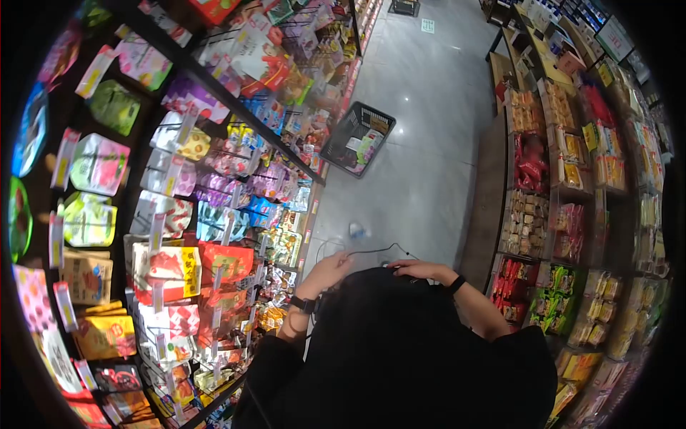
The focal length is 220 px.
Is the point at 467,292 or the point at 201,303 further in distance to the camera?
the point at 201,303

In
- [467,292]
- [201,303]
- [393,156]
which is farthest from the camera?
[393,156]

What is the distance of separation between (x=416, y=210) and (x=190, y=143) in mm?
1407

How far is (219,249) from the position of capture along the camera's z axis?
754mm

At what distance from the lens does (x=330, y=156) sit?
153.3 cm

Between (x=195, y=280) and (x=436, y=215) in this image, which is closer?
(x=195, y=280)

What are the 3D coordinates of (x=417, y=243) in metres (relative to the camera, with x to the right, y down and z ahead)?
(0.531, 0.225, 1.536)

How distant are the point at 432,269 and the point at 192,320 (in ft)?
2.614

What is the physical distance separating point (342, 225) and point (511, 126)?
1265 mm

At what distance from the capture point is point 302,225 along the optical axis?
1.413m

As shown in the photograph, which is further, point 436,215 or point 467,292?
point 436,215

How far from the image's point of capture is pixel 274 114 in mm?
857

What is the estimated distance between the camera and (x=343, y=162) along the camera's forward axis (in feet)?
5.082

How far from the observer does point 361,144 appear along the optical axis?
148.3 centimetres

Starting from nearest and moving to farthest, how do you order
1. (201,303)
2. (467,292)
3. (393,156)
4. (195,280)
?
(467,292) < (195,280) < (201,303) < (393,156)

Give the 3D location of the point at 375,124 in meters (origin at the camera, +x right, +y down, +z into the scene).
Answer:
(0.217, -0.630, 1.482)

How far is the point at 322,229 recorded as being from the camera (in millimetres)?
1576

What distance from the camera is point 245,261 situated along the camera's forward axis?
880mm

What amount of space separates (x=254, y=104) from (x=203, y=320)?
0.939 m

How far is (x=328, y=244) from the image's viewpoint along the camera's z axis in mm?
1520

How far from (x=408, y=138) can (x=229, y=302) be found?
4.989 ft

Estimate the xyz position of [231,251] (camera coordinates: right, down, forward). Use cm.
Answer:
(-46.6, 15.9, 80.8)

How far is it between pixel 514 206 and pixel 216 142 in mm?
1323
